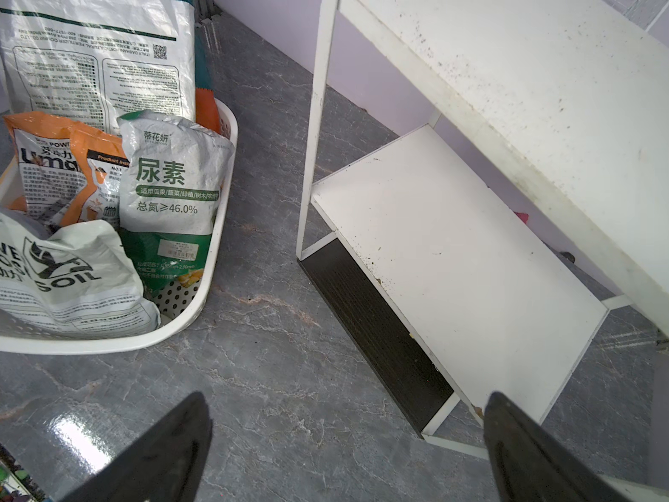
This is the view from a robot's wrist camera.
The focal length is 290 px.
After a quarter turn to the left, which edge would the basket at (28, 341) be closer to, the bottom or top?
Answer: bottom
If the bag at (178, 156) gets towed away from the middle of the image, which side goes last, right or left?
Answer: right
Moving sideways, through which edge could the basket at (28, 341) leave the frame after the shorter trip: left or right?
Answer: left
